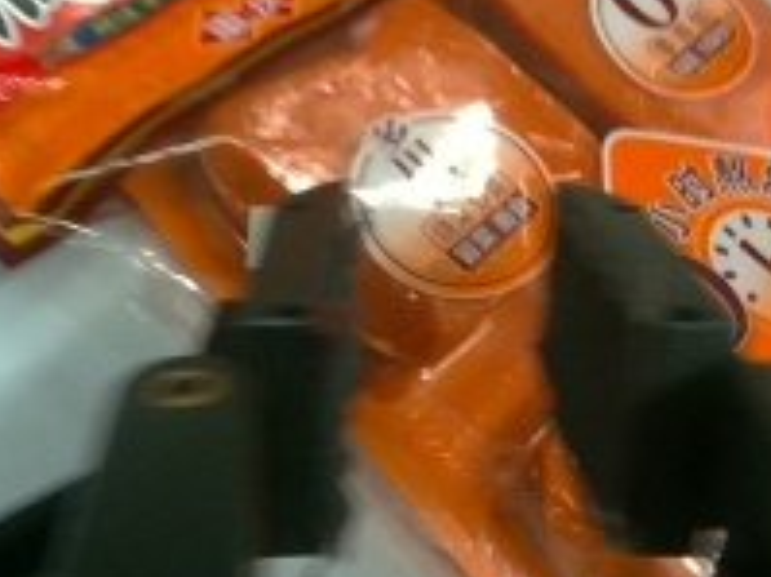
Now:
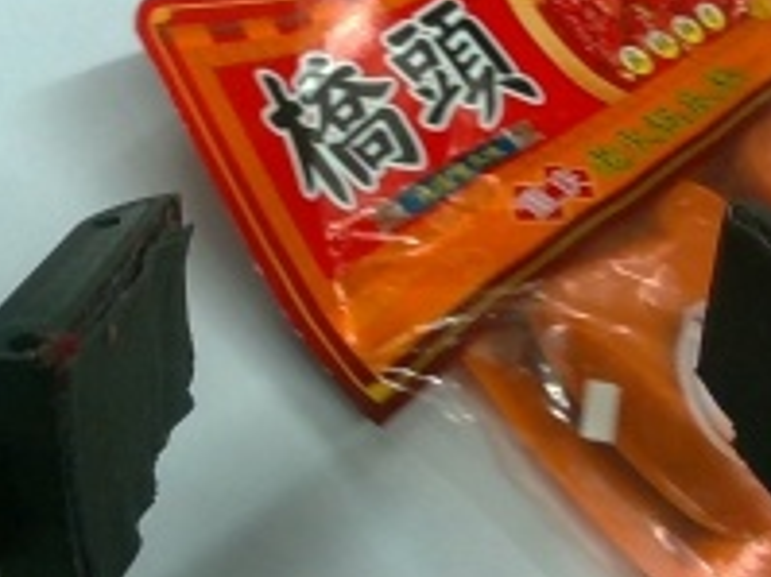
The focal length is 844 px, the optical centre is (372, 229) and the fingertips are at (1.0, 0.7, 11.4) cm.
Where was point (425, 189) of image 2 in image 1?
[104, 20]
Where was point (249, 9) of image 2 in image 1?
out of view
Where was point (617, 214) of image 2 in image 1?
[314, 32]
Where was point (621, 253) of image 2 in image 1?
[311, 71]
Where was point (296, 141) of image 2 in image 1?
out of view
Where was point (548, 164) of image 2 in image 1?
out of view
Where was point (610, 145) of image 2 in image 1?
out of view
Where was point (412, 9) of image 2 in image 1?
out of view
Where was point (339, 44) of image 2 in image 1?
out of view
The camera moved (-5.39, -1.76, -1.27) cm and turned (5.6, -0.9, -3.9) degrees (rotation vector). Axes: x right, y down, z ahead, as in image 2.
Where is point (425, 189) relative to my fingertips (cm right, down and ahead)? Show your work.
Match in image 1: (104, 20)
Lens distortion: small
Without the rotation = (104, 20) rotated by (-5.6, 0.9, 3.9) degrees = (135, 90)
Disparity in x = 135 - 425 = -290 px
Pixels from centre = 135 - 372 = -237 px
Depth = (focal length * move right - pixels from centre * move ahead) / disparity = (844 * (-5.39) - (-237) * (-1.27)) / (-290) = (-4549.16 - 300.99) / (-290) = -4850.15 / (-290) = 16.7 cm
Right of the camera = (x - centre x) * depth / focal length = (425 - 372) * 16.7 / 844 = 1.0 cm
Down from the camera = (y - centre y) * depth / focal length = (189 - 229) * 16.7 / 844 = -0.8 cm
From the fingertips = (right, down, depth) - fingertips = (1.0, -0.8, 16.7) - (1.0, 0.7, 11.4) = (0.0, -1.5, 5.3) cm
If I closed now, would that point be between the fingertips? no
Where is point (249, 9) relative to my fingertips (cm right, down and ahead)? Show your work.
Match in image 1: out of view, so can't triangulate
Estimated depth ~ 16.6 cm
Right of the camera = (x - centre x) * depth / focal length = (249 - 372) * 16.6 / 844 = -2.4 cm
Down from the camera = (y - centre y) * depth / focal length = (9 - 229) * 16.6 / 844 = -4.3 cm
From the fingertips = (right, down, depth) - fingertips = (-2.4, -4.3, 16.6) - (1.0, 0.7, 11.4) = (-3.4, -5.0, 5.2) cm
If I closed now, would that point be between the fingertips? no
